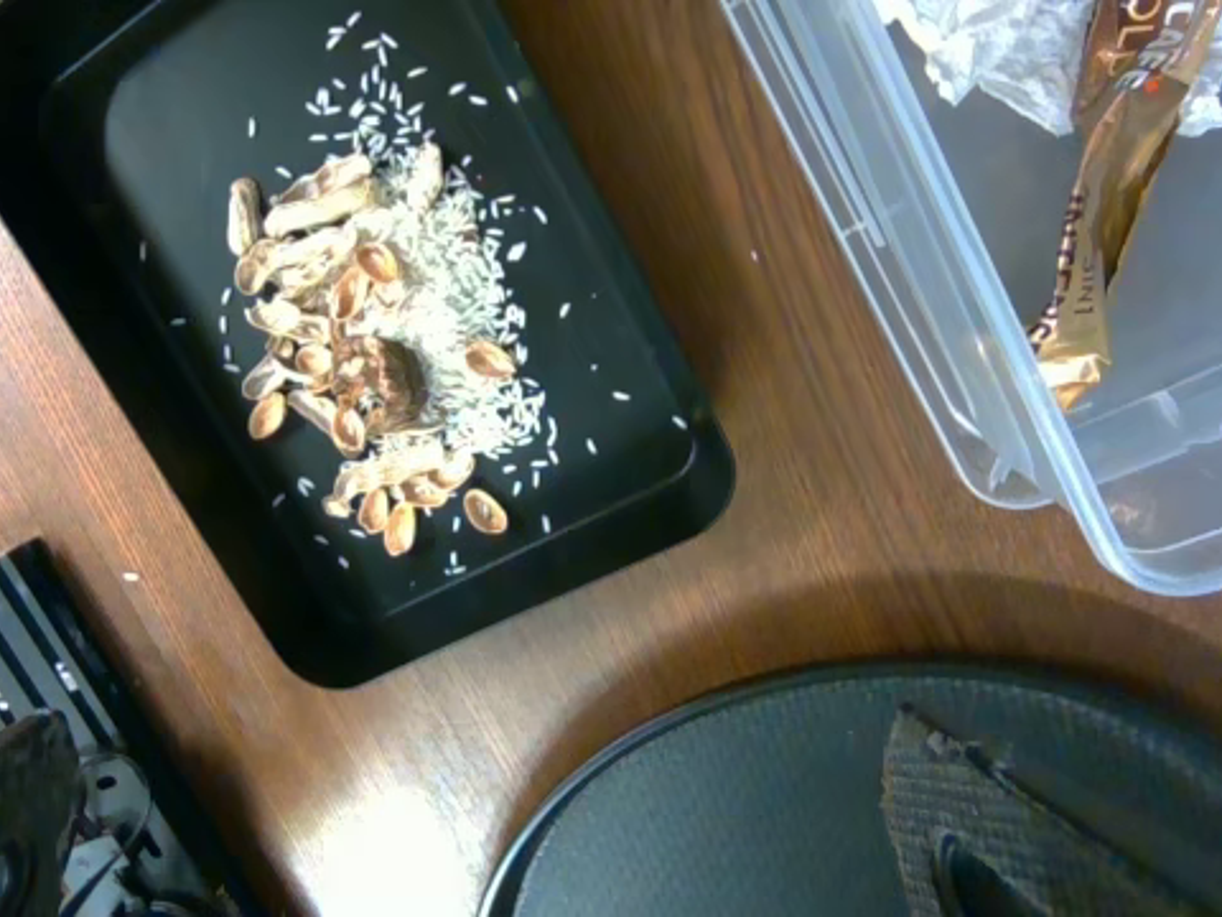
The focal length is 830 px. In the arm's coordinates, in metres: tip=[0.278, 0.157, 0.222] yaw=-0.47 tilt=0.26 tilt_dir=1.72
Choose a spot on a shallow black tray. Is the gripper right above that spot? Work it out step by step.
Shallow black tray: at (105, 92)
Spot straight below the gripper: (577, 405)
Error right in the image ≈ -0.183 m
Error up in the image ≈ 0.113 m
Image right, in the arm's axes = (cos(yaw), sin(yaw)) = (cos(-0.47), sin(-0.47)) = (0.892, -0.453)
Image up, in the arm's axes = (-sin(yaw), cos(yaw)) = (0.453, 0.892)
Move = error right × image right + error up × image up = -0.183 × (0.892, -0.453) + 0.113 × (0.453, 0.892) = (-0.112, 0.184) m
Goal = tip + move = (0.278, 0.157) + (-0.112, 0.184) = (0.166, 0.341) m
Length of the move = √((-0.112)² + 0.184²) = 0.215 m
Lined up (within 0.02 m)? 0.215 ≥ 0.02, so no
